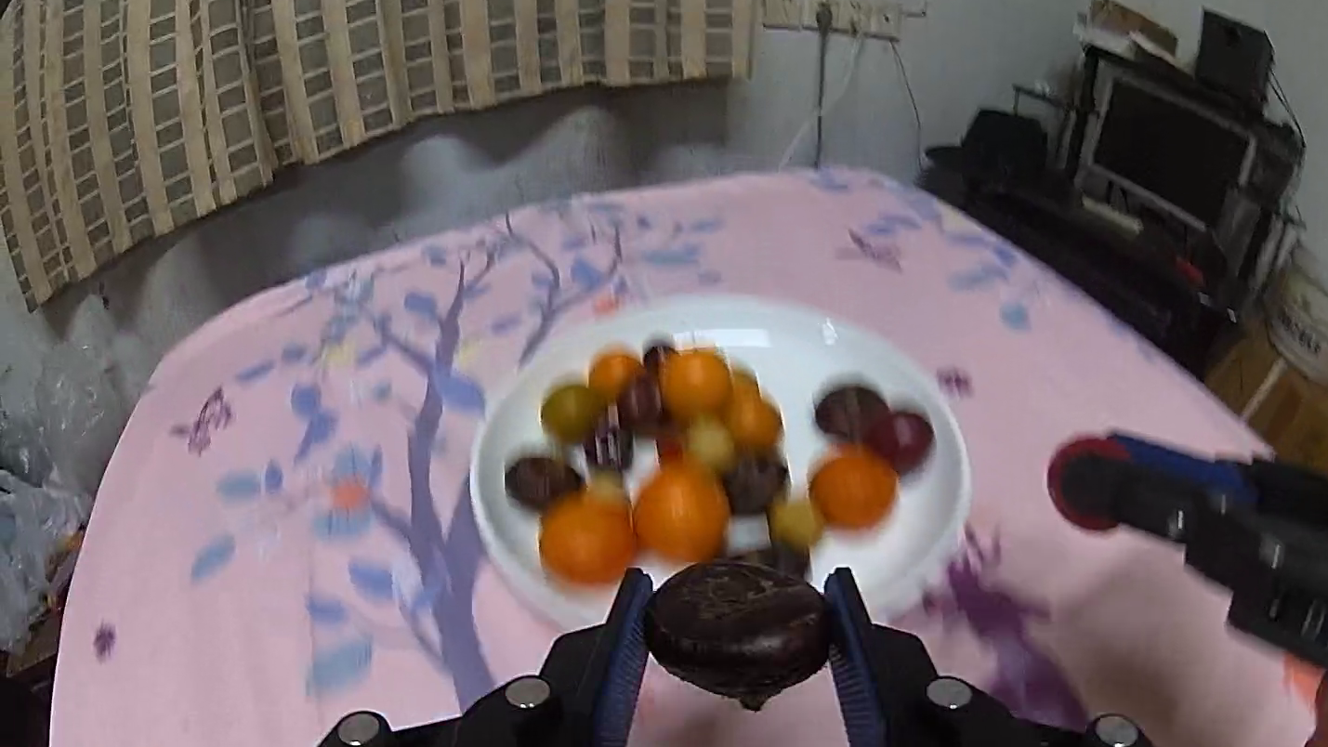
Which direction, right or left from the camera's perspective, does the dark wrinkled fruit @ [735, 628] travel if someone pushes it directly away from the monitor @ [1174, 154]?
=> left
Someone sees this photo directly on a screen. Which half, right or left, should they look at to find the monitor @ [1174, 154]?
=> right
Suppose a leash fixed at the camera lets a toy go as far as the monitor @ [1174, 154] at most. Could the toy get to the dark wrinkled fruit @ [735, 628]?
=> yes
